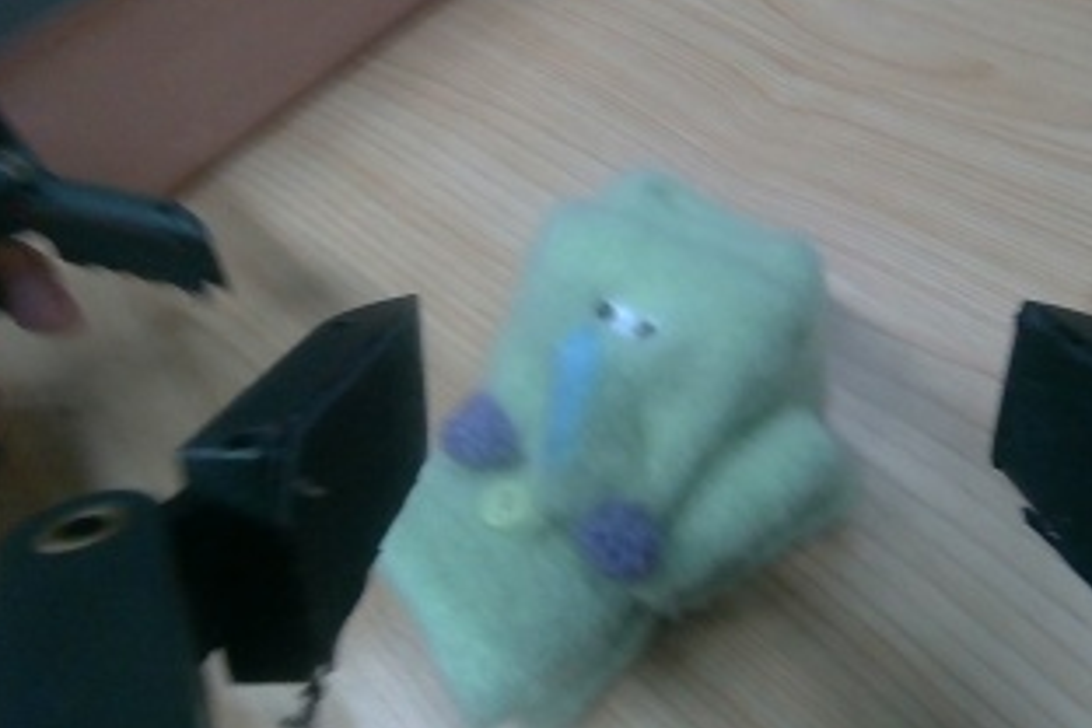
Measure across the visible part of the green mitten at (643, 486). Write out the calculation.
Actual size ≈ 7.3 cm
Edge pixels: (471, 398), (776, 554)
Size in pixels = sqrt((776 - 471)^2 + (554 - 398)^2) = 343 px
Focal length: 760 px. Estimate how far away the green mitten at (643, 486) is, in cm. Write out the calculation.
Depth = focal length * actual size / size in pixels = 760 * 7.3 / 343 = 16.2 cm
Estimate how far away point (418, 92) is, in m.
0.287
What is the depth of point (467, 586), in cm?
15.5
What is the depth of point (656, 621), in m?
0.170
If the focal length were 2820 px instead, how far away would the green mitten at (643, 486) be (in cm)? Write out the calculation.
Depth = focal length * actual size / size in pixels = 2820 * 7.3 / 343 = 60.0 cm
